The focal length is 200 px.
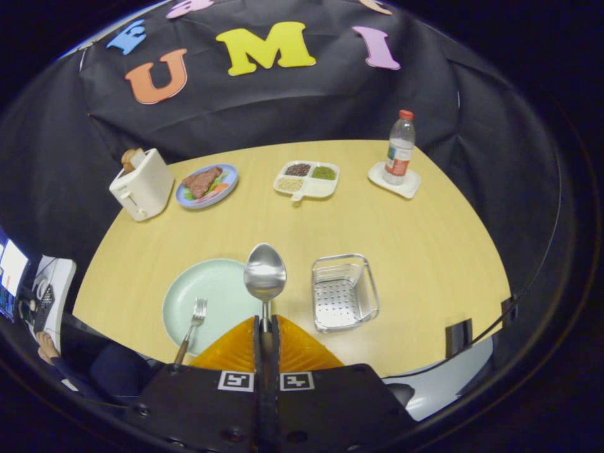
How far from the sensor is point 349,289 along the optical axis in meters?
0.31

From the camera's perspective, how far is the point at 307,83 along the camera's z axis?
1.967 ft

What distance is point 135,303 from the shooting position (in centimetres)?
29.6

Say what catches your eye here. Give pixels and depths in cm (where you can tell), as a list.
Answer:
- wooden table [418,251]: 35.7 cm
- metal spoon [265,277]: 14.7 cm
- wire cutlery holder [343,292]
- water bottle [400,150]
- wooden-handled fork [195,321]: 27.4 cm
- white toaster [142,185]: 39.8 cm

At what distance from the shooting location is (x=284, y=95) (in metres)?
0.64

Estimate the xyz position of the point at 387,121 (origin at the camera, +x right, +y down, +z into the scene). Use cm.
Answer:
(40.4, -53.6, 73.6)

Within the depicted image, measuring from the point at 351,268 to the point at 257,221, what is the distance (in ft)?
0.81

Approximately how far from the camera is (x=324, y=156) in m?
0.62

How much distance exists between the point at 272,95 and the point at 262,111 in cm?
9.2

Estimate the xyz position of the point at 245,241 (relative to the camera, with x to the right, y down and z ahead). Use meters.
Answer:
(-0.115, 0.035, 0.406)

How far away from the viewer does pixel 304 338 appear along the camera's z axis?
10.4 centimetres

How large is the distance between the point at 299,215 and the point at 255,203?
120 mm

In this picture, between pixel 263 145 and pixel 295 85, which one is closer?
pixel 295 85

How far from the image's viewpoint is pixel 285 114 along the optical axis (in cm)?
71.1

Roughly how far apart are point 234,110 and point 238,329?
0.87 m

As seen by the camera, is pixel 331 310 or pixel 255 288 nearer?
pixel 255 288

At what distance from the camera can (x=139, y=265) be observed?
0.37 metres

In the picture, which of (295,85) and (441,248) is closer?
(441,248)
